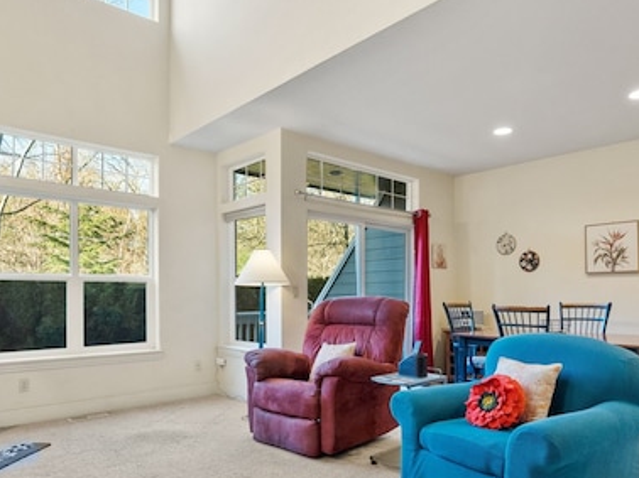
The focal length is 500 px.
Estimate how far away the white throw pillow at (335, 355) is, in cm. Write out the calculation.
Opposite edges: (310, 369), (356, 343)
Real size ≈ 38.6 cm
Size in the image = √((356 - 310)² + (369 - 343)²) = 53 px
Distance from the camera = focal length · real size / size in the image = 500 · 38.6 / 53 = 364.2 cm
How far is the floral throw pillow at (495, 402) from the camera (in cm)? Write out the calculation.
Opposite edges: (465, 403), (526, 403)
Real size ≈ 29.0 cm
Size in the image = 526 - 465 = 61 px
Distance from the camera = focal length · real size / size in the image = 500 · 29.0 / 61 = 237.7 cm
